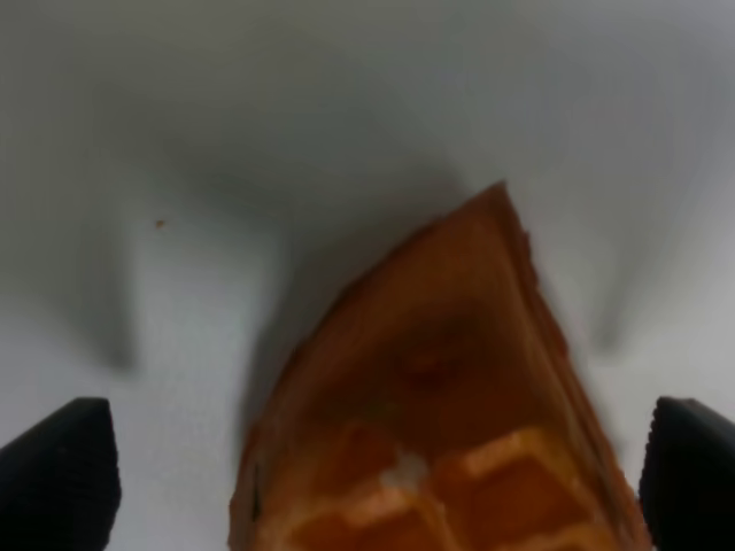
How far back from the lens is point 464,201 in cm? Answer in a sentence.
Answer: Point 464,201 sits 11.4 cm from the camera.
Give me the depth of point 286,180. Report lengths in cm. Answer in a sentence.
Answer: The z-distance from the camera to point 286,180 is 11.1 cm.
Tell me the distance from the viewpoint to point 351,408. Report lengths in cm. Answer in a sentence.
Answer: The z-distance from the camera to point 351,408 is 9.9 cm.
